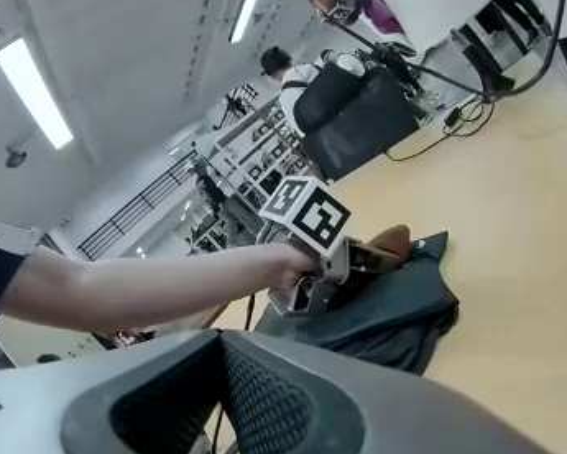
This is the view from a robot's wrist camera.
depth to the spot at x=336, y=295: 315 millimeters.
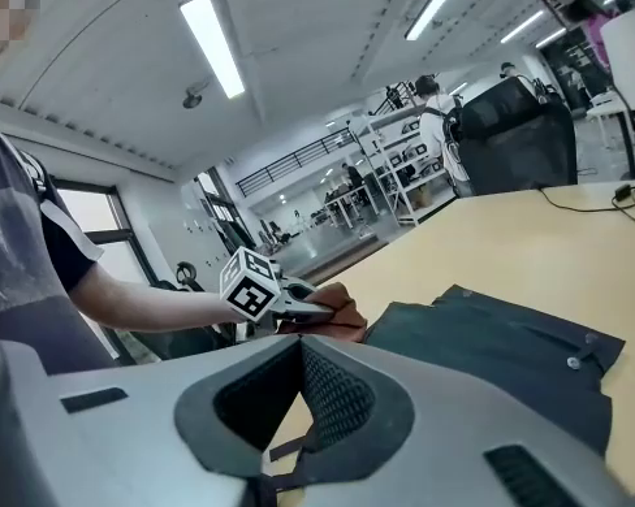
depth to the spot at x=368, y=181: 3861 millimeters.
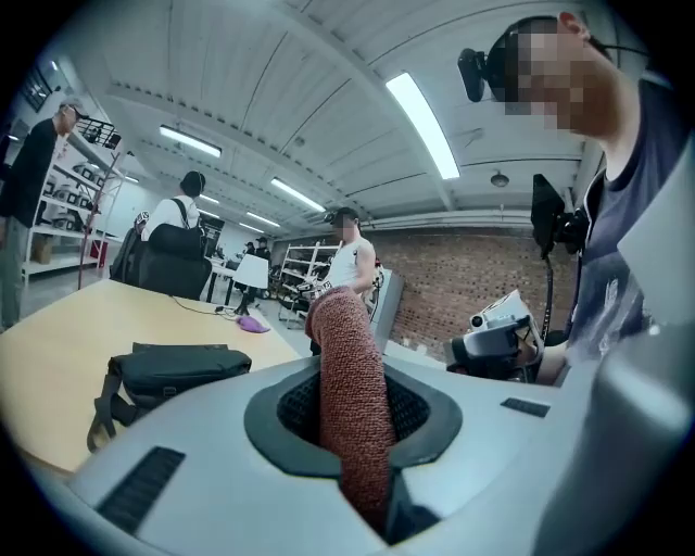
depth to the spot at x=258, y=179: 3238 millimeters.
